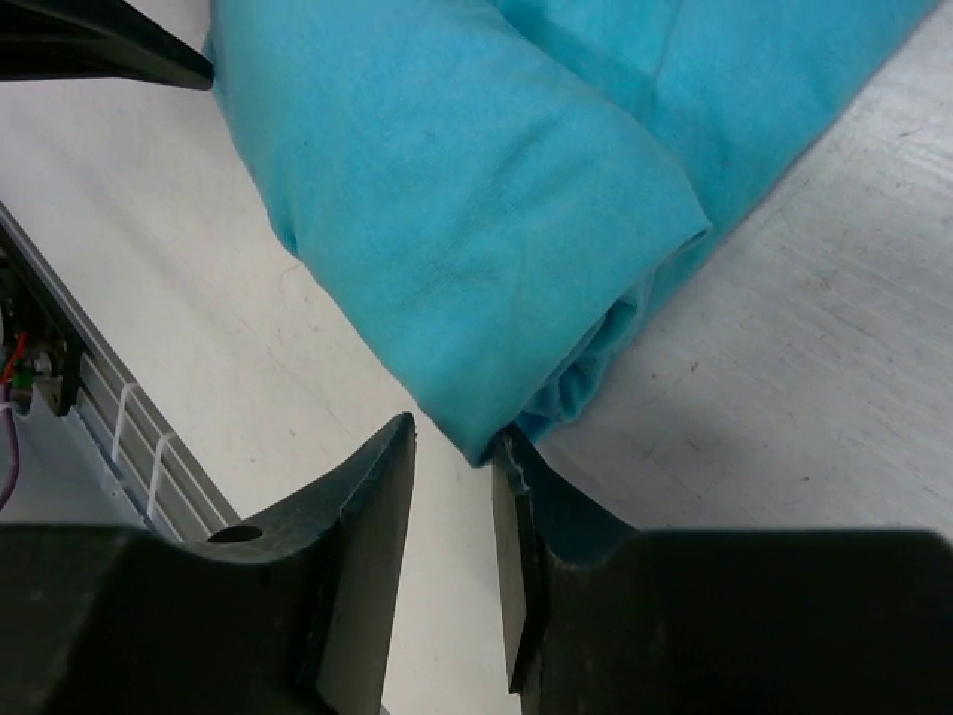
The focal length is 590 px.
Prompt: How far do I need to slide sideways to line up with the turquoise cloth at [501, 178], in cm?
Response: 1.1 centimetres to the right, approximately.

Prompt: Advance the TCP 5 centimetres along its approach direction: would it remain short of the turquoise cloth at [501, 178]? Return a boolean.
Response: False

